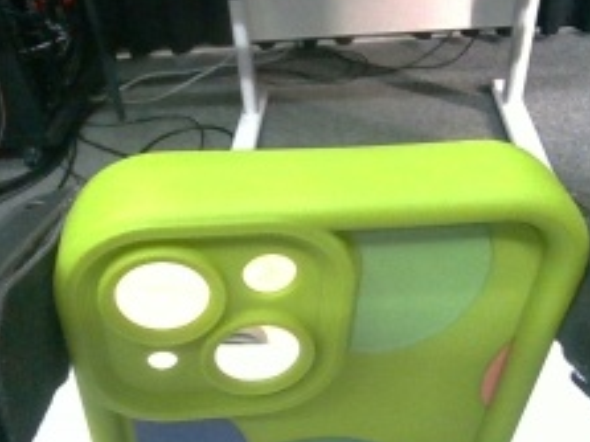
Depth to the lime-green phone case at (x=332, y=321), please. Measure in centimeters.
I'd estimate 8.1 centimeters.

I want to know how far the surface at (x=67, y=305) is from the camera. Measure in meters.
It's about 0.075 meters away.

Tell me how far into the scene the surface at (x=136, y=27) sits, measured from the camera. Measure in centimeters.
Approximately 205.1 centimeters.

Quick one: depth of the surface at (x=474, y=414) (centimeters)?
Approximately 9.7 centimeters.

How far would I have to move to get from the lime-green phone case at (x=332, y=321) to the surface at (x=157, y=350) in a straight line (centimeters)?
Best guess: 2.5 centimeters.

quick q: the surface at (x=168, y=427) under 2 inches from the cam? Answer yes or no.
No

